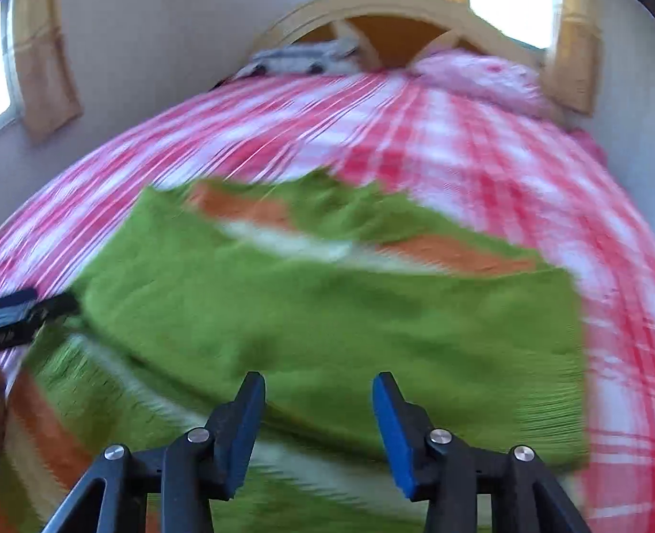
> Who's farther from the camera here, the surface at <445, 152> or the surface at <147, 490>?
the surface at <445, 152>
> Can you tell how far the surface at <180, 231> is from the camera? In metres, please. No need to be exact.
about 0.22 m
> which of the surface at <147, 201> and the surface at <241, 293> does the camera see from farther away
the surface at <147, 201>
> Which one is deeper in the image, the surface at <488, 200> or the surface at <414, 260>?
the surface at <488, 200>
